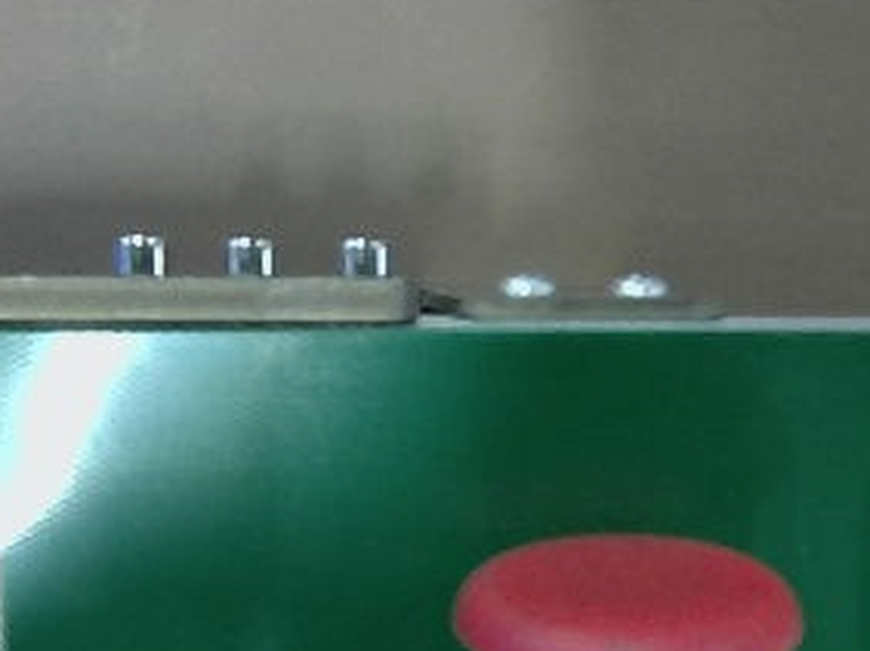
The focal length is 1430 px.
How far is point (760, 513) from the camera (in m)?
0.186
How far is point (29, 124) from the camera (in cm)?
24.3
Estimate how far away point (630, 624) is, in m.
0.173
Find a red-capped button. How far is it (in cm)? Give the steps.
Location: (587, 609)
Opposite edges: (455, 612), (800, 612)
Size in the image = 800 - 455 = 345 px
True size ≈ 4.4 cm
Depth = focal length · true size / size in the image = 1430 · 4.4 / 345 = 18.2 cm
